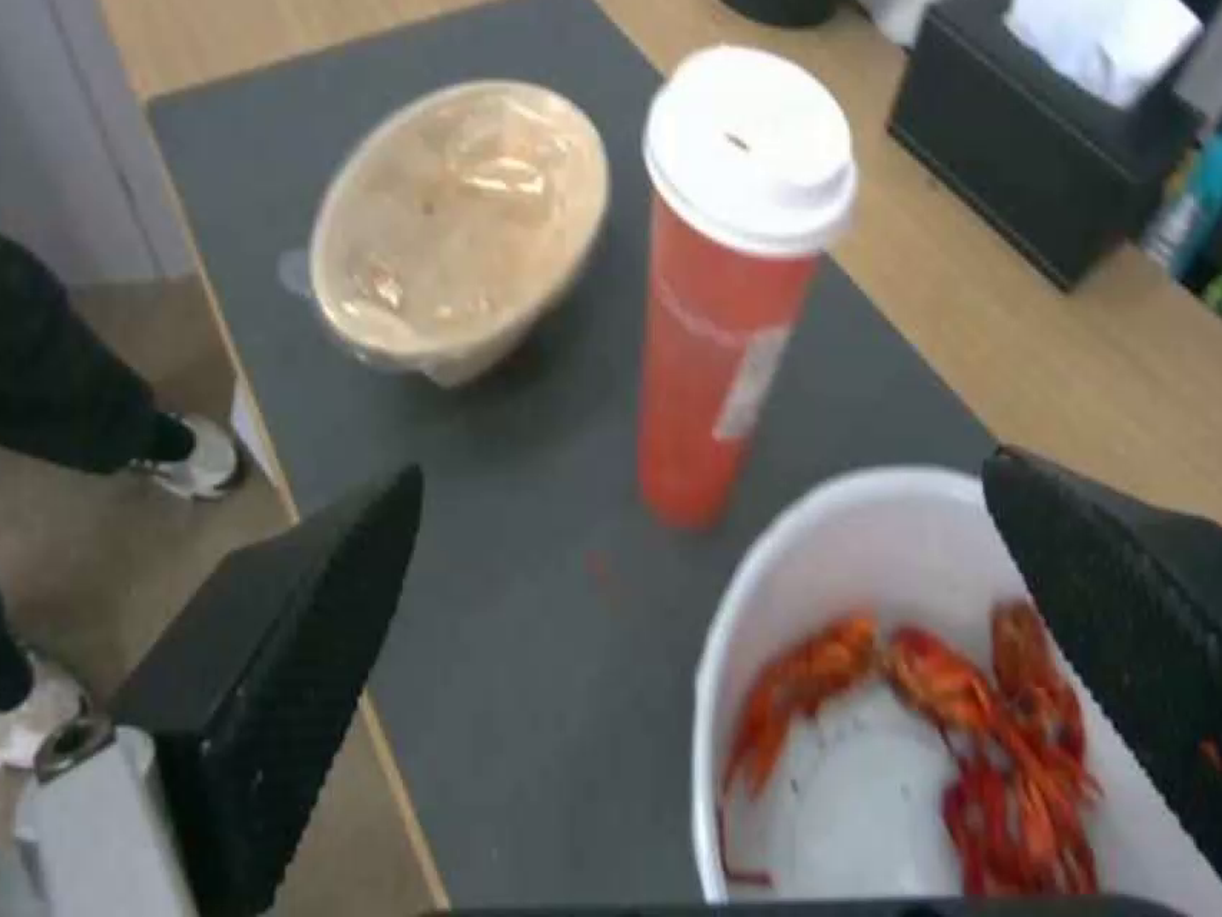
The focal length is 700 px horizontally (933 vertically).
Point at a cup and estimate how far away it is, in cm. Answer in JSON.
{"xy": [745, 138], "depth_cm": 27.1}
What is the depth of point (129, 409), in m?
1.082
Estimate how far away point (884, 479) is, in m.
0.325
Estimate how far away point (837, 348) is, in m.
0.498
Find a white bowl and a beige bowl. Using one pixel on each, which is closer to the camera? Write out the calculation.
White bowl: at (903, 546), depth ≈ 34.2 cm
Beige bowl: at (464, 212), depth ≈ 47.6 cm
Depths: 34.2 < 47.6
Closer to the camera: white bowl
